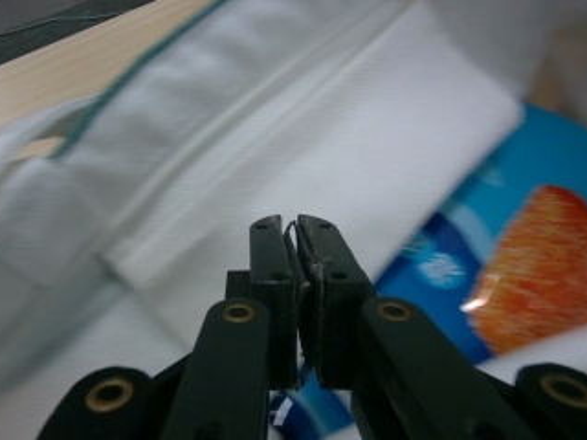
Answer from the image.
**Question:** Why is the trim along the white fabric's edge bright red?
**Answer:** The trim along the white fabric's edge is green, not red.

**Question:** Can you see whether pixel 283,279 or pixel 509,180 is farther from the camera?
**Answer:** pixel 509,180

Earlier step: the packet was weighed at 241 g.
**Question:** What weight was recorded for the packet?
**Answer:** 241 g

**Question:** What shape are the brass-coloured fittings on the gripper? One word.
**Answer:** Round

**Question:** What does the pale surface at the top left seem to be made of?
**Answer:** Wood or wood-look laminate

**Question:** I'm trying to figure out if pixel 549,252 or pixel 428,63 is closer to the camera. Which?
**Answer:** pixel 549,252

